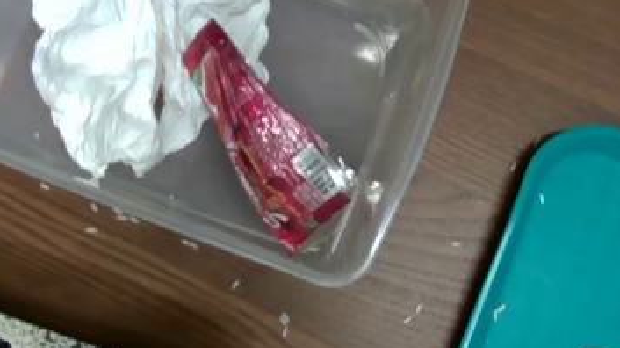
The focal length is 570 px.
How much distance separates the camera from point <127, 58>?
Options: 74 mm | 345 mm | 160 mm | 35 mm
345 mm

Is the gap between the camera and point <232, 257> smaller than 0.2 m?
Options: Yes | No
No

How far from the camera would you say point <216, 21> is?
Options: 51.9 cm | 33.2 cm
33.2 cm

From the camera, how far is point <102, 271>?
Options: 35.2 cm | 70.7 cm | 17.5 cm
35.2 cm

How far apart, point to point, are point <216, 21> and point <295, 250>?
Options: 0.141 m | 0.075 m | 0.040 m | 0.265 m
0.141 m

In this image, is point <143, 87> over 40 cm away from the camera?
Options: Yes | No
No

